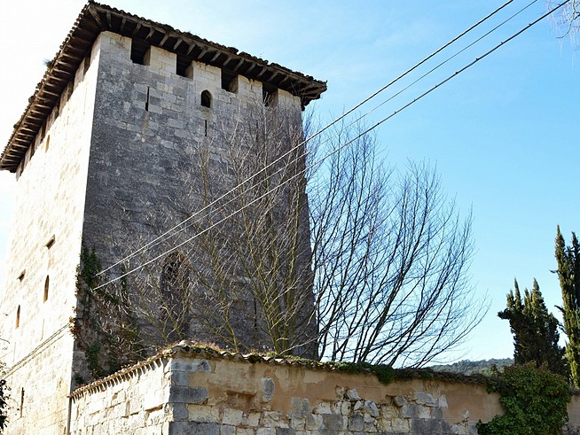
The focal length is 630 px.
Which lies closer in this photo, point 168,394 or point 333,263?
point 168,394

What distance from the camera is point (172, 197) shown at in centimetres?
1440

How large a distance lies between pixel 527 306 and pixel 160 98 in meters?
12.4

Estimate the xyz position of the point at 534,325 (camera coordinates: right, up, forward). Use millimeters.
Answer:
(7236, -3203, 18514)

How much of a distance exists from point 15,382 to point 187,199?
6.43m

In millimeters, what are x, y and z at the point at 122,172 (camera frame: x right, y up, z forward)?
(-3654, 987, 14002)

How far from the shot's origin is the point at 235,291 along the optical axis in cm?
1242

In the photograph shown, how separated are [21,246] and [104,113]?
5.95 meters

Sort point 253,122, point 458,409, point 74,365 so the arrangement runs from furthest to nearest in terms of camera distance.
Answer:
1. point 253,122
2. point 74,365
3. point 458,409

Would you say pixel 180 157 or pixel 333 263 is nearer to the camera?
pixel 333 263

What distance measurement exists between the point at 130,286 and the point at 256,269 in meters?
3.01

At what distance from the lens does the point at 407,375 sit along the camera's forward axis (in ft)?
30.9

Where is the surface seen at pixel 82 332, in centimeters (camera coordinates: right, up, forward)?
(-403, -223, 1233)

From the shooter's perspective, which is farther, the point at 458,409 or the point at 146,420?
the point at 458,409

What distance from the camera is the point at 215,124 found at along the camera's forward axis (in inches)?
615

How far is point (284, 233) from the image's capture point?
1218cm

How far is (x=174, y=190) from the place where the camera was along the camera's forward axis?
1447 centimetres

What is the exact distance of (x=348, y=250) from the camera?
12.0 meters

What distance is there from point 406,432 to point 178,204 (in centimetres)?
747

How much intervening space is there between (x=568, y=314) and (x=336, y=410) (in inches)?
490

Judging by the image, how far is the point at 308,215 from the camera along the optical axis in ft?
41.0

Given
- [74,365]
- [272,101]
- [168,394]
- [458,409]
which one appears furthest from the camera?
[272,101]

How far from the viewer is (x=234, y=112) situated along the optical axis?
631 inches
